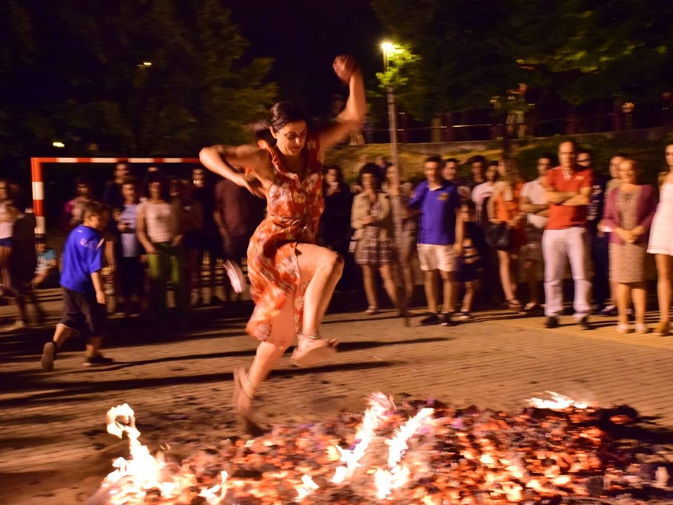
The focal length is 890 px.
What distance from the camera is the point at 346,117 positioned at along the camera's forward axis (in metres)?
5.35

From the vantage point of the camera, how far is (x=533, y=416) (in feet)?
18.9

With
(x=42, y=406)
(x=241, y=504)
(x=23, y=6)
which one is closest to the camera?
(x=241, y=504)

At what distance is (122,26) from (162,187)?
14643 mm

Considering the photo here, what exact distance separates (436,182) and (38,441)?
5.50 m

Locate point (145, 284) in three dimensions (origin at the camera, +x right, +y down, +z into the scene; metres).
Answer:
(-2.36, 0.39, 11.05)

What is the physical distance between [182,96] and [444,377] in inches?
772

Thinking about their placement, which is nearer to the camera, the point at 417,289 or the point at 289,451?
the point at 289,451

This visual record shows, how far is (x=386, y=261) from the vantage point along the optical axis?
10.5 meters

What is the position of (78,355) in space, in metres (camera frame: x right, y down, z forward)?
(-2.59, 1.03, 8.98)

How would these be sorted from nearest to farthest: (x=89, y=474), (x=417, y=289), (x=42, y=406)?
(x=89, y=474) < (x=42, y=406) < (x=417, y=289)

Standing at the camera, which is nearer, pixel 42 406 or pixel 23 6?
pixel 42 406

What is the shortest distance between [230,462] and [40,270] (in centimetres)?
872

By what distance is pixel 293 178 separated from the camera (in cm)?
509

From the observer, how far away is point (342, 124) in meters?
5.34

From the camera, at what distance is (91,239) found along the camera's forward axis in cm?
797

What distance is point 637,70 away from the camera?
53.6ft

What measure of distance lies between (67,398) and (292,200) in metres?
3.09

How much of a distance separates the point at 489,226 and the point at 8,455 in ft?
21.6

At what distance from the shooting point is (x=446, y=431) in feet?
17.2

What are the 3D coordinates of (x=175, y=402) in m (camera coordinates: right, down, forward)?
(-1.21, 1.13, 6.75)

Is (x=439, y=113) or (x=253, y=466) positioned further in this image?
(x=439, y=113)

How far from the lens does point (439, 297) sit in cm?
1185
